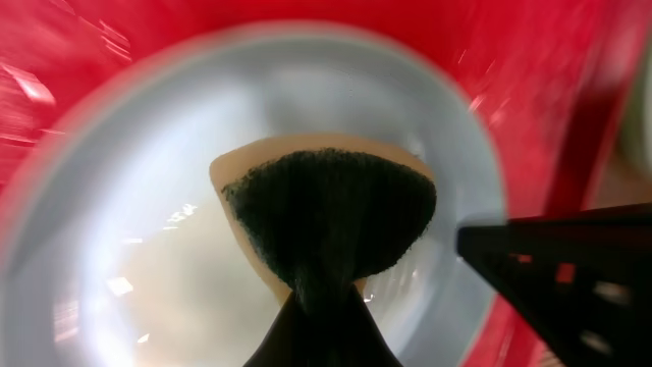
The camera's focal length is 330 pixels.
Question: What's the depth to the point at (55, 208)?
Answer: Maybe 9.3 cm.

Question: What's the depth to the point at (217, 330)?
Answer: Maybe 12.5 cm.

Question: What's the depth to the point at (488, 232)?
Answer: Maybe 14.3 cm.

